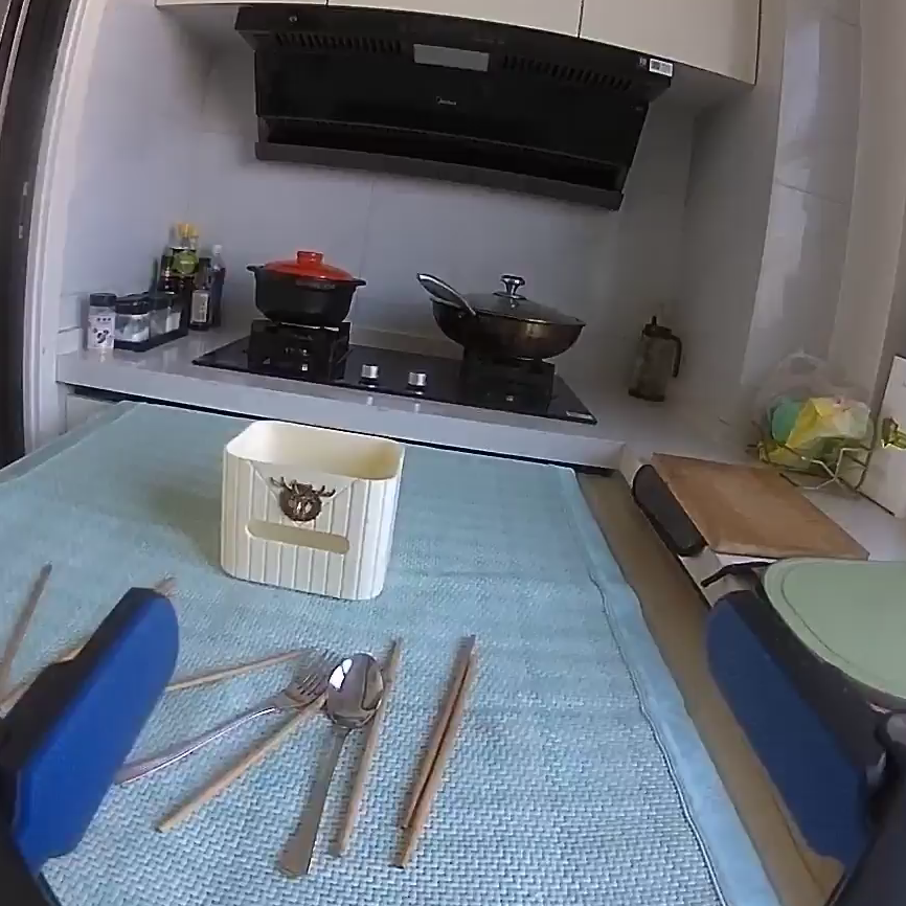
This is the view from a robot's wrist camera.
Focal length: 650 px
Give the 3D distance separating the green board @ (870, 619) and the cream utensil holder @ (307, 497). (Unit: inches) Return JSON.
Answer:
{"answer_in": 21.1}
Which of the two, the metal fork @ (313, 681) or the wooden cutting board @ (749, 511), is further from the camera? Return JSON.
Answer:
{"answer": "wooden cutting board"}
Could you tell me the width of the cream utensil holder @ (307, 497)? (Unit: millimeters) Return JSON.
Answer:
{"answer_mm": 159}
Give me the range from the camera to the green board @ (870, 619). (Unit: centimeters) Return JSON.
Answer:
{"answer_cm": 47.6}
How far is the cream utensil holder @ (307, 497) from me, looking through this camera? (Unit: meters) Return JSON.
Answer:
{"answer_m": 0.555}
